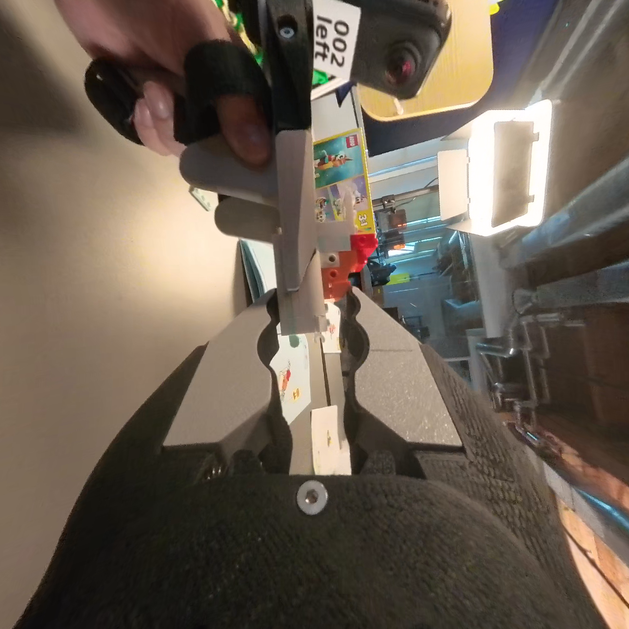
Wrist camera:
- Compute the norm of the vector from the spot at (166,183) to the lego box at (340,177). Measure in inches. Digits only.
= 14.1
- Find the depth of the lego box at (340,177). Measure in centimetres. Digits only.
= 48.8
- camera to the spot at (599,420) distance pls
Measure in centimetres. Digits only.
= 325.6
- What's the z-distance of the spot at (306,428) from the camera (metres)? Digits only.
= 0.425
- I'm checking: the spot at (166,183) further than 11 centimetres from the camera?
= Yes.
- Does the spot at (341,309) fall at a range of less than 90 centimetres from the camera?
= No.
